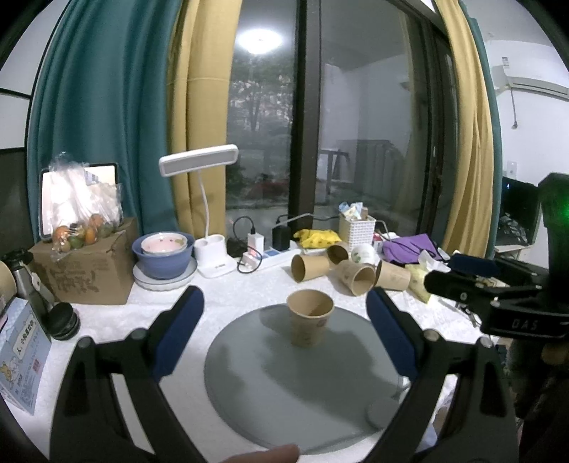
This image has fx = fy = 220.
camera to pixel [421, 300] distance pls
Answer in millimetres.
Looks like 430 millimetres.
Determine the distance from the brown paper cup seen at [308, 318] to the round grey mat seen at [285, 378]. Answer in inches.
Around 3.9 inches.
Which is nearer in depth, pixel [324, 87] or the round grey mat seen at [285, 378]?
The nearer one is the round grey mat seen at [285, 378].
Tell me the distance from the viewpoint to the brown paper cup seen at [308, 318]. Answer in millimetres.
The brown paper cup seen at [308, 318] sits about 290 millimetres away.
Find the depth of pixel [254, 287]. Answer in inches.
Around 19.7 inches.
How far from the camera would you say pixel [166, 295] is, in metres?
Around 0.422 metres.
